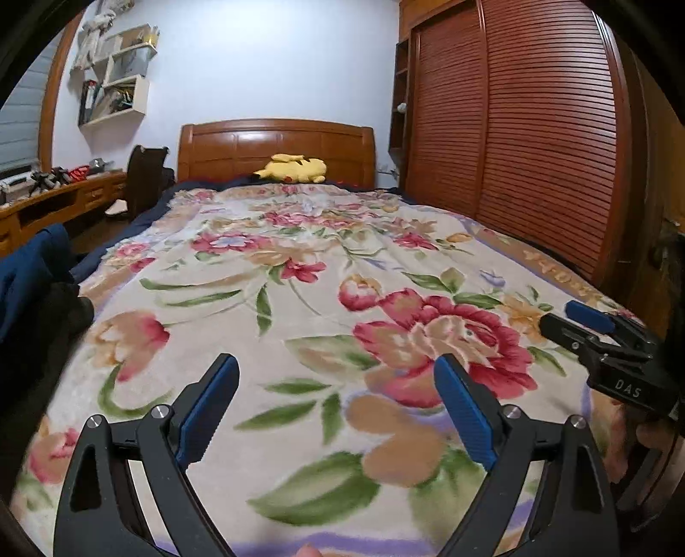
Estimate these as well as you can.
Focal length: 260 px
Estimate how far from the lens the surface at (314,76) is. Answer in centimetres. Estimated at 149.3 centimetres.
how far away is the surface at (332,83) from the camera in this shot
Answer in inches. 61.1 inches from the camera.
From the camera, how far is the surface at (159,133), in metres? It's roughly 1.359 metres from the lens.
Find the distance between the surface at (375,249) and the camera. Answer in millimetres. Somewhere near 673 millimetres.
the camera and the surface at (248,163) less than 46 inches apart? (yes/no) no
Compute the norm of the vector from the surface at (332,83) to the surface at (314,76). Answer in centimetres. ~15.1 centimetres
